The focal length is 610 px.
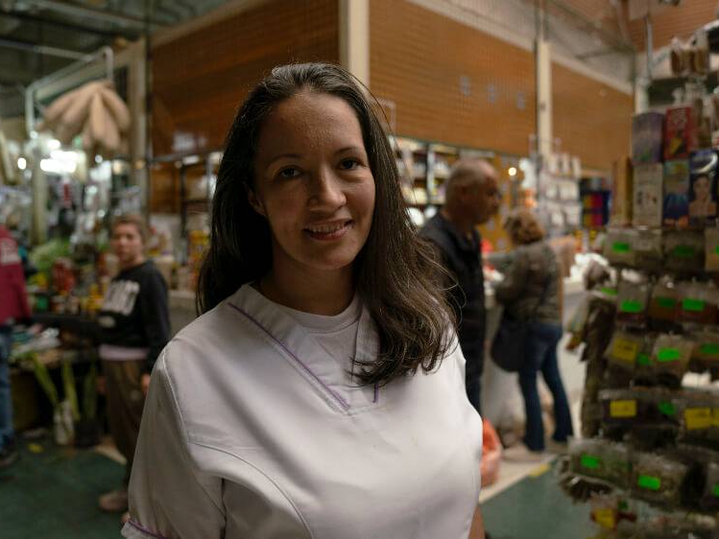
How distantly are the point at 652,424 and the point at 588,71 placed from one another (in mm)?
5601

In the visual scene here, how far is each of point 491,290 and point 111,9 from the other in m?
6.16

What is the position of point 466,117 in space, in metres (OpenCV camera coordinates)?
(0.88, -1.25, 5.06)

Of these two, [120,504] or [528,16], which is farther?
[528,16]

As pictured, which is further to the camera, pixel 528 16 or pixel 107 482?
pixel 528 16

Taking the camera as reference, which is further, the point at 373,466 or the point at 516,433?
the point at 516,433

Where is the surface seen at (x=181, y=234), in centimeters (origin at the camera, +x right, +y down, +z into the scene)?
(-163, -32, 564)

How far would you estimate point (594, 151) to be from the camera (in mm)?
7306

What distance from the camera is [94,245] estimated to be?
5.74 metres

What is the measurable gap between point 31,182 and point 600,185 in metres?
6.96

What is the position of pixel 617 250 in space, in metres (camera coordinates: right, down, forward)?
(1.12, -0.08, 2.66)

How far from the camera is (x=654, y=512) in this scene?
9.44 ft

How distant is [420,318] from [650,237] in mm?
1794

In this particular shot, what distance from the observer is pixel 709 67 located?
2817mm

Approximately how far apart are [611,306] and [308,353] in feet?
7.06

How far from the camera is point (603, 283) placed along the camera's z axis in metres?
2.92

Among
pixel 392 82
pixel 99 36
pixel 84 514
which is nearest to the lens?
pixel 84 514

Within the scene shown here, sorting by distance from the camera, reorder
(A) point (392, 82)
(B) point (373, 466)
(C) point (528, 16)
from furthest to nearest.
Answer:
(C) point (528, 16), (A) point (392, 82), (B) point (373, 466)

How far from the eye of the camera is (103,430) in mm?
4838

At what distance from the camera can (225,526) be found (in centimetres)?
93

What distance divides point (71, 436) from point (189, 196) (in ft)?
7.55

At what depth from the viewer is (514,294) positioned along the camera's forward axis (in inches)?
164

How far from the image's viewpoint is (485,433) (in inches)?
152
